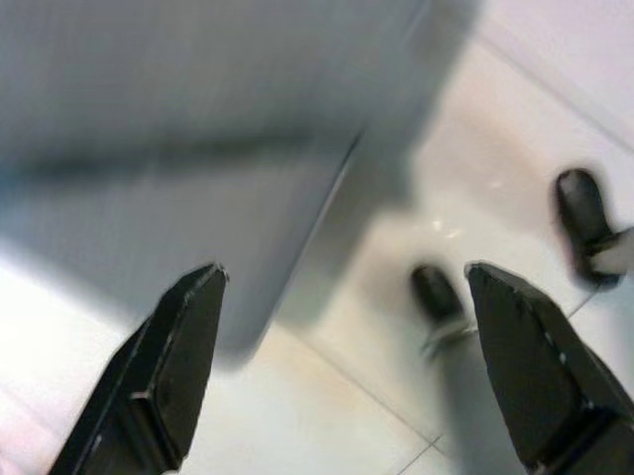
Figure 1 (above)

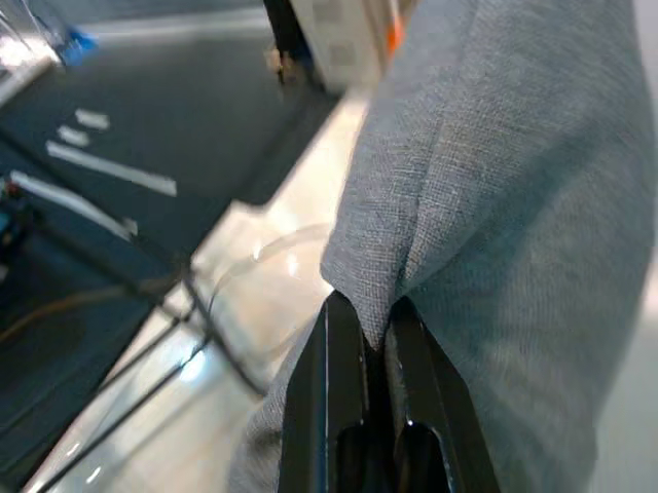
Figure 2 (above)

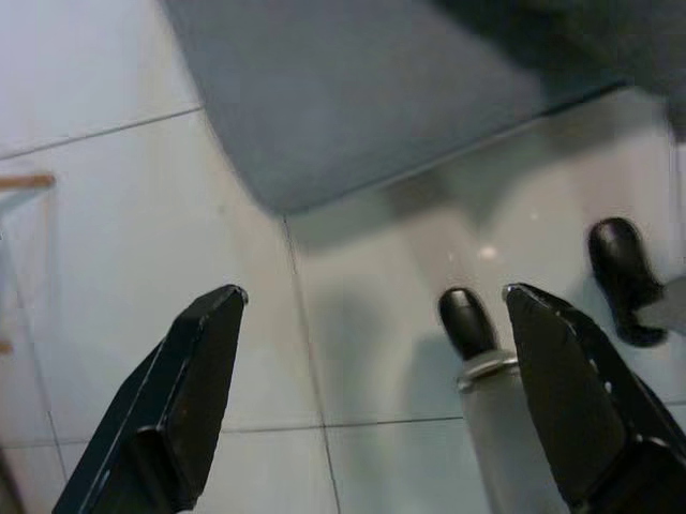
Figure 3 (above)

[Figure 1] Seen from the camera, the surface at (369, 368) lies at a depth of 0.71m.
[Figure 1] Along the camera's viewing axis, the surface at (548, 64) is 0.61m out.
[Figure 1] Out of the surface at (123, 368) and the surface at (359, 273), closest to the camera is the surface at (123, 368).
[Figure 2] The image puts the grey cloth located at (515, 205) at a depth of 0.10m.
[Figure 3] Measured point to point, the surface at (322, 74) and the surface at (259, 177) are 0.08m apart.
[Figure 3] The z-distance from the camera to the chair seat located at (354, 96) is 0.29m.
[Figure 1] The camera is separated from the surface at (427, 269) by 0.66m.
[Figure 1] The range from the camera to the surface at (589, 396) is 0.07m.
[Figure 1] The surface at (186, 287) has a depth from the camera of 0.09m.
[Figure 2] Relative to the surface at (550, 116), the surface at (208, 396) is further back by 0.85m.
